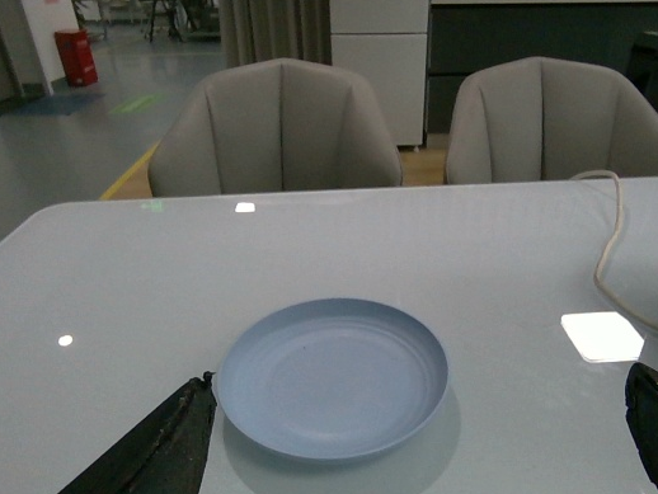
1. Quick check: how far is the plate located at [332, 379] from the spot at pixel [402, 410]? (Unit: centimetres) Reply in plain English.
7.1 cm
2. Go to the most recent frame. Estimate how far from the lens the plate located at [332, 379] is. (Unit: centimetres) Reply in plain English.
About 45.3 cm.
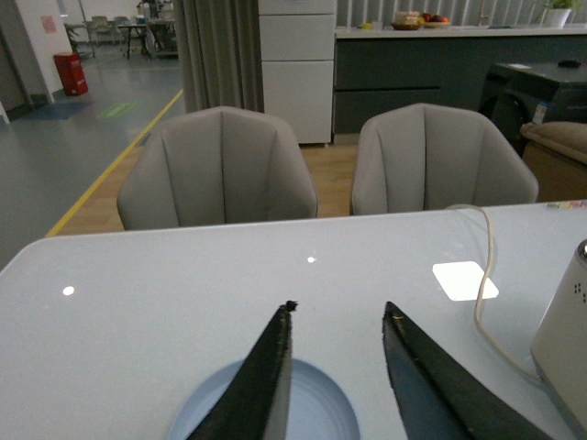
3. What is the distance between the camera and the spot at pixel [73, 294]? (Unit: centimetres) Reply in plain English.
It's 59.6 cm away.
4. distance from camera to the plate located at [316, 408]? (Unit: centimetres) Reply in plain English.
It's about 41.2 cm away.
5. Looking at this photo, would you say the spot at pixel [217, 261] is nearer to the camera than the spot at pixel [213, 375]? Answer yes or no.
No.
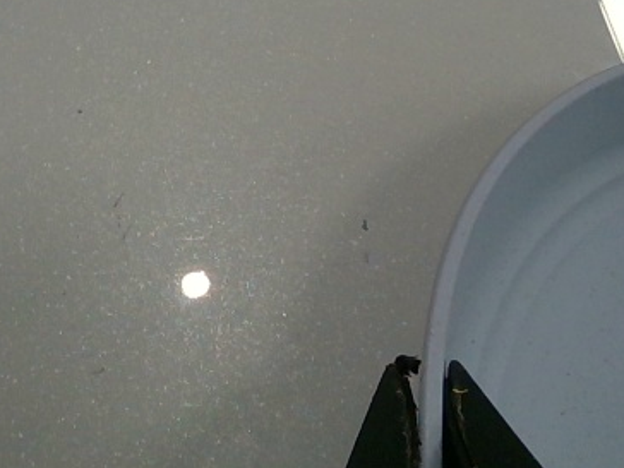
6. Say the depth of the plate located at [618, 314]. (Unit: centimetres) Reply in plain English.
The plate located at [618, 314] sits about 12.6 cm away.
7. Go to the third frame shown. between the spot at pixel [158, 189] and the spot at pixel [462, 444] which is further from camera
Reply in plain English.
The spot at pixel [158, 189] sits farther back.
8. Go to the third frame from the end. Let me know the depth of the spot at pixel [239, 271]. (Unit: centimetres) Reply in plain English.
Its depth is about 64.1 cm.
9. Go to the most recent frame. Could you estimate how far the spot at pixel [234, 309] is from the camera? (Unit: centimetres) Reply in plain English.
13.3 cm or so.
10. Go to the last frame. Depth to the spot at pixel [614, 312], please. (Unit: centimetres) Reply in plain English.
Its depth is about 12.7 cm.
